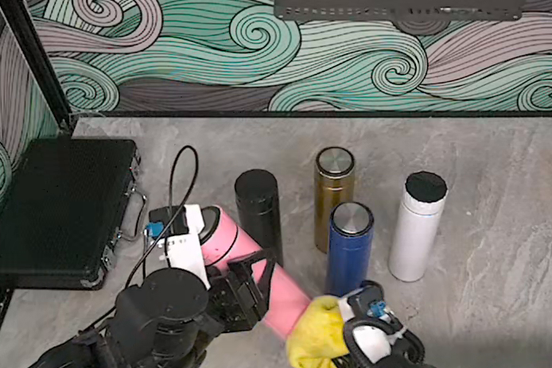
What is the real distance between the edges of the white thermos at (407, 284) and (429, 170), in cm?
23.3
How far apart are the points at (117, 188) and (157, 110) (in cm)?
27.7
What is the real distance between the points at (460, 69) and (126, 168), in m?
0.700
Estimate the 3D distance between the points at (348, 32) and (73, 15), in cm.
52.6
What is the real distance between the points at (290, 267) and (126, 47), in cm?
55.3
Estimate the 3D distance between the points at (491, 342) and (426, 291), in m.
0.128
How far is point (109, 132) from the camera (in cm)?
121.6
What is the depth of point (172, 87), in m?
1.233
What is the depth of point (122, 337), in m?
0.470
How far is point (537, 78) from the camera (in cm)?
122.0
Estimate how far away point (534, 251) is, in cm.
102.5
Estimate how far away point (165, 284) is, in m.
0.487
